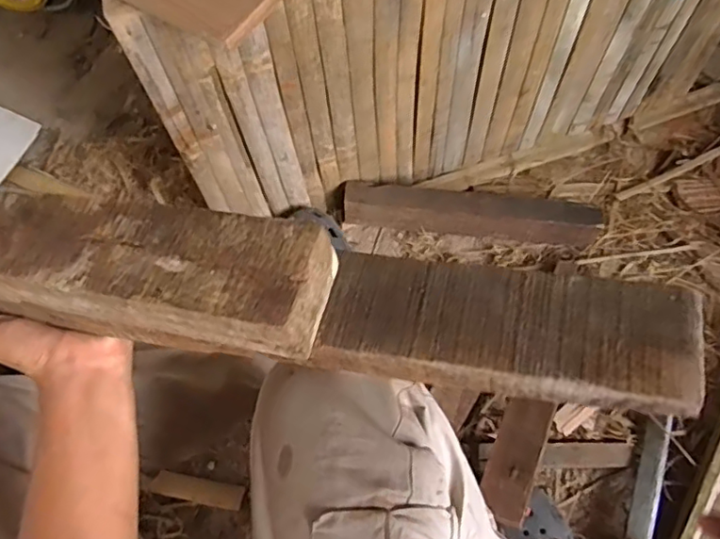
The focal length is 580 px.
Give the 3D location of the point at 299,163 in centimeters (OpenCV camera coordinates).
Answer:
(-8.2, -14.3, 78.2)

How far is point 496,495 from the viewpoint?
66.9cm

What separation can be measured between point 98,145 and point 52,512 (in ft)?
2.45

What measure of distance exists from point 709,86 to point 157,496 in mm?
1070

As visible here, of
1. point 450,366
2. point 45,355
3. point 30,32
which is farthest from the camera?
point 30,32

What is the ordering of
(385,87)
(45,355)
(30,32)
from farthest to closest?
(30,32) > (385,87) > (45,355)

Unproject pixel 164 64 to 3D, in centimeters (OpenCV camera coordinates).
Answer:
(-19.5, -20.4, 57.9)

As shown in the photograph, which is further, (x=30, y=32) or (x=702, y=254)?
(x=30, y=32)

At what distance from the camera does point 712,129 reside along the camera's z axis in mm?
945

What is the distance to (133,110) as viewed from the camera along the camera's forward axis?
1005mm

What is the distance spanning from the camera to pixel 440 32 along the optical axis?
0.65 m

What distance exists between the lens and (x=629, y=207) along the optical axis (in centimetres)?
88.3

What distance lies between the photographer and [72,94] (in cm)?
103.2

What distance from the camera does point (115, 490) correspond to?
1.180ft

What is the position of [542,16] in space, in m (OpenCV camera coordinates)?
(0.210, -0.292, 0.669)

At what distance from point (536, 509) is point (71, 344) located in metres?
0.55

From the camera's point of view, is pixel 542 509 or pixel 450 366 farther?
pixel 542 509

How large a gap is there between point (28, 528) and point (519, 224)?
682 millimetres

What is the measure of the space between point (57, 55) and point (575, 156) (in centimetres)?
94.1

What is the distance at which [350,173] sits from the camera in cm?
83.8

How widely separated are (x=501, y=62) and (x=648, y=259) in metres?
0.37

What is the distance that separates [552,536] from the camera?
26.14 inches

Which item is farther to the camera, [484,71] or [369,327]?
[484,71]
